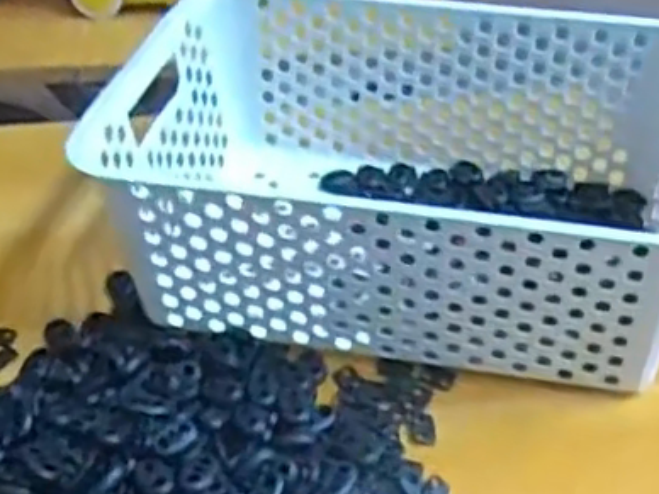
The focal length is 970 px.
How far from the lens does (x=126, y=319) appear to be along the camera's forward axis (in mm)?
531

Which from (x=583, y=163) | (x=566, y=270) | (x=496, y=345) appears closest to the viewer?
(x=566, y=270)

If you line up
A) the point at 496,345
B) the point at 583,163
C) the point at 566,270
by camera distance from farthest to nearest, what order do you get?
the point at 583,163 > the point at 496,345 > the point at 566,270

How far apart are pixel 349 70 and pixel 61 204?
0.654 ft

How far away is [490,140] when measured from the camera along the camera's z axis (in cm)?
60.6

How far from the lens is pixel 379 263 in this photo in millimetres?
451

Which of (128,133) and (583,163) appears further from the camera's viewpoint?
(583,163)

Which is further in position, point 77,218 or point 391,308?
point 77,218

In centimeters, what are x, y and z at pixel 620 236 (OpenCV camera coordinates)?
(12.5, -0.4, 40.9)

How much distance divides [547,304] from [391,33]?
222 mm

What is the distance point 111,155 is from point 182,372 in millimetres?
114

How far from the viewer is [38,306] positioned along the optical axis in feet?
1.811

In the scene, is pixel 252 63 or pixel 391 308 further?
pixel 252 63

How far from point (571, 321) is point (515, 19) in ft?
0.672

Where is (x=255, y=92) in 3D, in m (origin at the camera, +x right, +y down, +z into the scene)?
(-0.047, -0.099, 0.632)

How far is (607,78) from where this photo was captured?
22.38 inches

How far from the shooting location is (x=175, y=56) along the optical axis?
0.564 metres

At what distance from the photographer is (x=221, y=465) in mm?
424

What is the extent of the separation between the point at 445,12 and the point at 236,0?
0.126 m

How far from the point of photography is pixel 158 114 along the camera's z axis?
21.76 inches

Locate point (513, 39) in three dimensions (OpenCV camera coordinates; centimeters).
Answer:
(10.9, -12.2, 57.0)

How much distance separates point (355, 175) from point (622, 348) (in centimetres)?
23.2

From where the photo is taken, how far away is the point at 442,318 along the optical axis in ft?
1.533
